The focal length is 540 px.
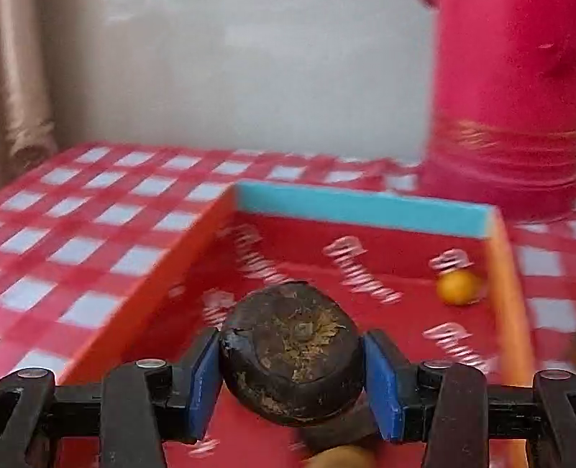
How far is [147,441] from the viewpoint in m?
0.074

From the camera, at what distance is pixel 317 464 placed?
188 mm

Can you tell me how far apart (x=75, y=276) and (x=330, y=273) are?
0.172m

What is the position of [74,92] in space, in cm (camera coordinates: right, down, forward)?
(-27.7, -18.1, 63.9)

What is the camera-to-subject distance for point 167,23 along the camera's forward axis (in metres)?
0.570

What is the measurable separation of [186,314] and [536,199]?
0.957 feet

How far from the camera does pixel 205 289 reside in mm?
309

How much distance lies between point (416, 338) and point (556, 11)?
252 millimetres

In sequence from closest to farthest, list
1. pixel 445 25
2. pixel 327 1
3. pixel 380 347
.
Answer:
pixel 380 347, pixel 445 25, pixel 327 1

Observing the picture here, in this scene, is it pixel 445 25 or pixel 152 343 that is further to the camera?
pixel 445 25

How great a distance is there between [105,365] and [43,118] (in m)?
0.501

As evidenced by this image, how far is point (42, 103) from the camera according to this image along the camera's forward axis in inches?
23.59

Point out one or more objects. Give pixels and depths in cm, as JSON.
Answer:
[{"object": "small orange", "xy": [458, 287], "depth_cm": 30.7}, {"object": "tall red thermos", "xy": [510, 17], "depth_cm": 34.8}, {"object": "kiwi", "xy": [339, 466], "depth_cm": 18.4}, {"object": "dark brown round fruit", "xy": [293, 351], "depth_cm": 12.5}, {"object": "red tray", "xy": [510, 290], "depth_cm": 23.0}]

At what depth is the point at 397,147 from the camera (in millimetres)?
566

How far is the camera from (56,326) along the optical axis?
29.7cm

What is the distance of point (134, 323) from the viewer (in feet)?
0.756

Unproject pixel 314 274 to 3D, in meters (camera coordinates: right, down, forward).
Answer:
(0.017, 0.026, 0.346)

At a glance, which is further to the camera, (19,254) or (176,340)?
(19,254)
